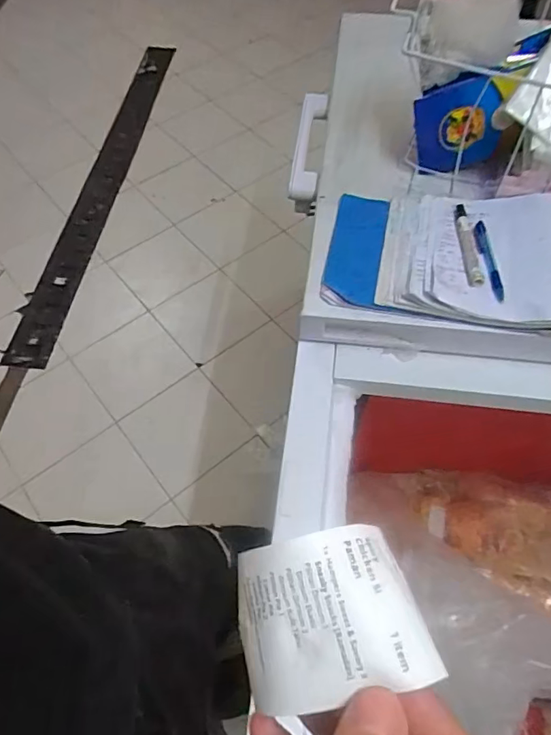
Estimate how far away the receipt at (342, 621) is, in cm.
18.6
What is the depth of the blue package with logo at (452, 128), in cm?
71.7
